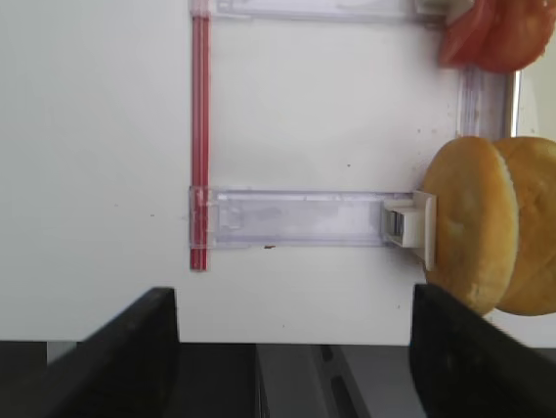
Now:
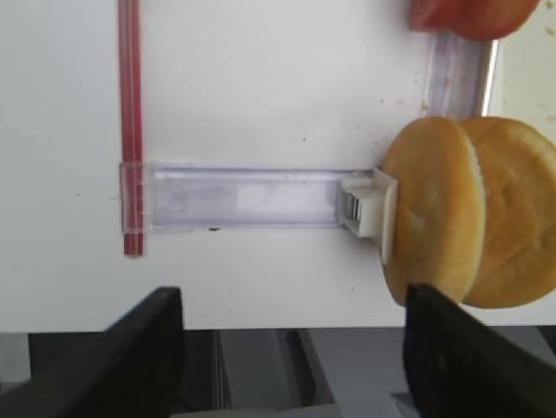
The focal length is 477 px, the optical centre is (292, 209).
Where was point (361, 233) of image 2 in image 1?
[404, 244]
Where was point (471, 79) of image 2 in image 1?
[500, 110]
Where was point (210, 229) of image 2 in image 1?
[266, 247]
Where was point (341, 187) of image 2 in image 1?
[384, 207]
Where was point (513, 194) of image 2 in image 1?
[544, 203]
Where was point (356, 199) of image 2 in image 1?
[398, 214]
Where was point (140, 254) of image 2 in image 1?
[204, 268]
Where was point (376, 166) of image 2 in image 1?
[416, 189]
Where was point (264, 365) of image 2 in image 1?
[306, 413]
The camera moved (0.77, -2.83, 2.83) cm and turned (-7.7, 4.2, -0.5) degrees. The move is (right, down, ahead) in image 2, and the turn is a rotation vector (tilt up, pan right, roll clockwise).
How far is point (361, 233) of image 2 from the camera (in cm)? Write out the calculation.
Match in image 1: (404, 244)
Lens distortion: small
Without the rotation = (404, 244) rotated by (7.7, -4.2, 0.5) degrees = (368, 181)
Parallax in y = 181 − 233 = -52 px
Pixels from centre = 181 − 209 = -28 px
Depth = (focal length × move down − pixels from centre × move ahead) / parallax = (477 × (-2.83) − (-28) × 2.83) / (-52) = (-1349.91 − (-79.24)) / (-52) = -1270.67 / (-52) = 24.4 cm
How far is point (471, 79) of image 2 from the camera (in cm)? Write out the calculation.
Match in image 1: (500, 110)
Lens distortion: small
Without the rotation = (500, 110) rotated by (7.7, -4.2, 0.5) degrees = (468, 46)
Parallax in y = 46 − 79 = -33 px
Pixels from centre = 46 − 209 = -163 px
Depth = (focal length × move down − pixels from centre × move ahead) / parallax = (477 × (-2.83) − (-163) × 2.83) / (-33) = (-1349.91 − (-461.29)) / (-33) = -888.62 / (-33) = 26.9 cm
